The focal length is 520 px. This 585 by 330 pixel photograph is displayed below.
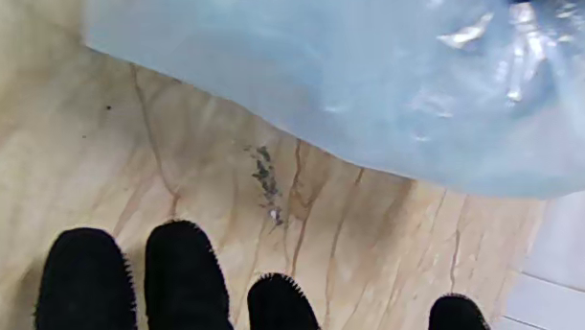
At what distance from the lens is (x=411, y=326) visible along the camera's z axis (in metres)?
0.32

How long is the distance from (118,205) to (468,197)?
262 millimetres

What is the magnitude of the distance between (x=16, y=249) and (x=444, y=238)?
26.0 cm

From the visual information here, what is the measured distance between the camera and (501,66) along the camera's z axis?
165 millimetres

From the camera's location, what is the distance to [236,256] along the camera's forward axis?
19.4 cm

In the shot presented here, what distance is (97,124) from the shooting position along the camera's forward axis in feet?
0.48

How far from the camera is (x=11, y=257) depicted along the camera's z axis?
5.37 inches

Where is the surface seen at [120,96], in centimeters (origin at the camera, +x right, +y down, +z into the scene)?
(-4.6, -1.8, 15.1)

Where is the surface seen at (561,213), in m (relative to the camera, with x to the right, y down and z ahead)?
(0.284, 0.050, 0.521)

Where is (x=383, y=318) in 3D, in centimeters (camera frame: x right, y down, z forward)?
(5.3, 8.8, 29.0)

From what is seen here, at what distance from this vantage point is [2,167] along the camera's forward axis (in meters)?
0.13

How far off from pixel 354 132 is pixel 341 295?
12.4 cm

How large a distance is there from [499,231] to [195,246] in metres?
0.35

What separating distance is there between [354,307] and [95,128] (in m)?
0.17

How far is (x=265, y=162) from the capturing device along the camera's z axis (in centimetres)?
19.7

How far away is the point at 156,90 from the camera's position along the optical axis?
0.523ft

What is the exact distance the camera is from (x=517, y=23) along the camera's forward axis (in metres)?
0.17
